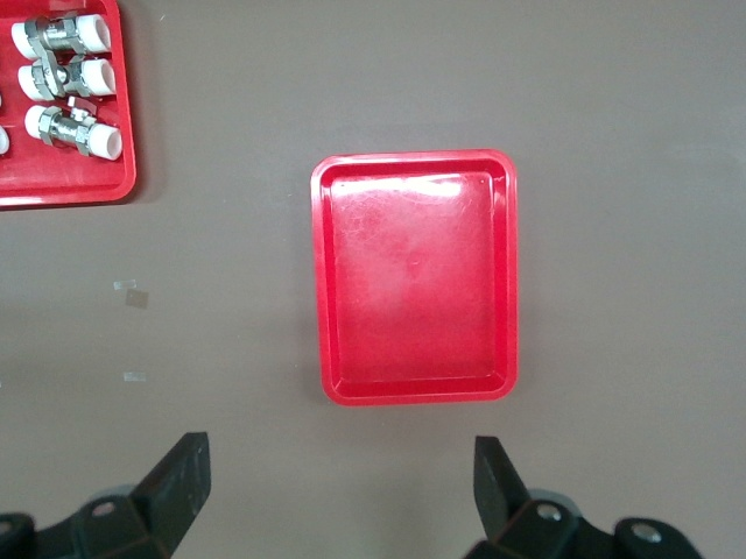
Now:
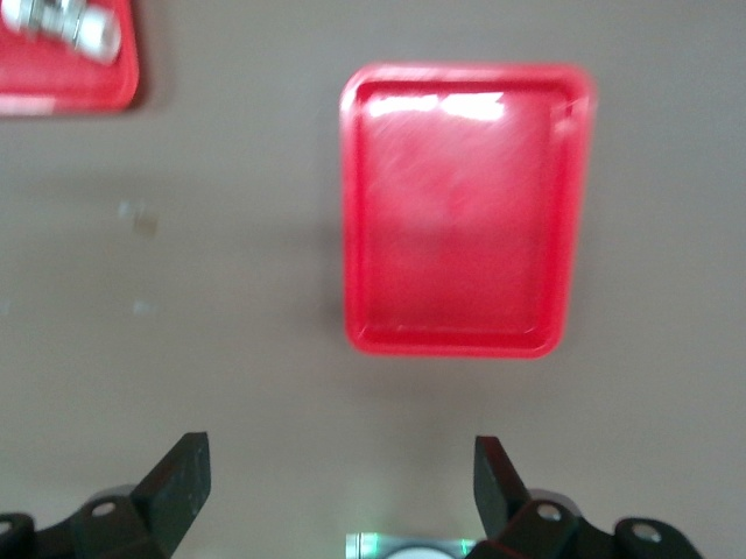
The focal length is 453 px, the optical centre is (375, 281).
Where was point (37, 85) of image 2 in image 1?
[47, 184]
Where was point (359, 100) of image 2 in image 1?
[324, 184]
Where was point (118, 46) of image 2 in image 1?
[120, 149]
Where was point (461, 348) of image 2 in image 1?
[428, 395]
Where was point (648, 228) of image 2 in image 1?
[578, 277]
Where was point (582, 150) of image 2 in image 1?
[513, 215]
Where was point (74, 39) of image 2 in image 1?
[84, 145]
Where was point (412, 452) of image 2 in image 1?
[392, 503]
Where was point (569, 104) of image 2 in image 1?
[497, 179]
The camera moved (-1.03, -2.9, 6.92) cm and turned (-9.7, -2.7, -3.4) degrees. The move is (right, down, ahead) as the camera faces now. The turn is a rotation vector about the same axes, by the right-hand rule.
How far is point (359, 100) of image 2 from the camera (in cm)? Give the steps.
Match in image 1: (324, 184)
Lens distortion: small
With the camera's turn undone = (324, 184) rotated by (9.7, 2.7, 3.4) degrees = (352, 98)
Disparity in x = 352 - 359 = -7 px, too small to triangulate
Estimated depth ≈ 49.2 cm
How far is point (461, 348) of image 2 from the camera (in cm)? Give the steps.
Match in image 1: (428, 395)
Lens distortion: small
With the camera's turn undone = (428, 395) rotated by (9.7, 2.7, 3.4) degrees = (444, 320)
Disparity in y = 320 - 348 = -28 px
Pixels from centre = 320 - 281 = 39 px
Depth = (focal length × move down - pixels from centre × move ahead) / disparity = (453 × (-2.9) - 39 × 6.92) / (-28) = (-1313.7 - 269.88) / (-28) = -1583.58 / (-28) = 56.6 cm
